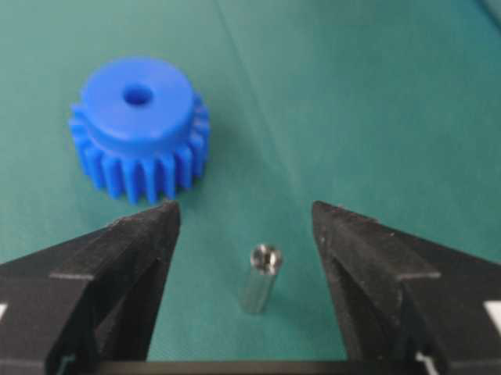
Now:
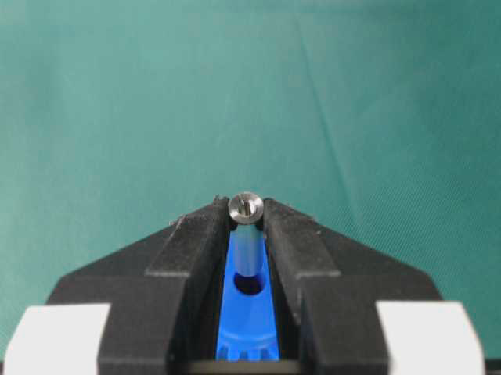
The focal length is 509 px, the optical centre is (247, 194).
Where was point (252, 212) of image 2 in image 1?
moved
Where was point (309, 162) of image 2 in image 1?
[206, 37]
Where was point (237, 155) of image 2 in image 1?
[137, 35]
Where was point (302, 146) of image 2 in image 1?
[199, 25]
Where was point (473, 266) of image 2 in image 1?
[360, 110]
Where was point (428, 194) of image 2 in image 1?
[317, 57]
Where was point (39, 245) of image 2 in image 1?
out of view
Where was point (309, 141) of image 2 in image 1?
[205, 21]
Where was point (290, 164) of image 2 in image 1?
[188, 39]
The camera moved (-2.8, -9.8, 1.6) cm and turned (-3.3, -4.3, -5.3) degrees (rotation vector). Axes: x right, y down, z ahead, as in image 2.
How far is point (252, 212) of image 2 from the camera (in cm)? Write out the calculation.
Same point in image 1: it moved, so can't triangulate
Depth by eye ≈ 15.5 cm
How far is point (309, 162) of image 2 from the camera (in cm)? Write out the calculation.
Same point in image 1: (206, 37)
Lens distortion: small
With the camera's turn undone = (206, 37) rotated by (3.3, 4.3, 5.3) degrees = (260, 3)
Shift in y = 3 − 162 = -159 px
Pixels from centre = 3 − 194 = -191 px
Depth = (focal length × move down − pixels from centre × move ahead) / shift = (509 × (-9.8) − (-191) × 1.6) / (-159) = (-4988.2 − (-305.6)) / (-159) = -4682.6 / (-159) = 29.5 cm
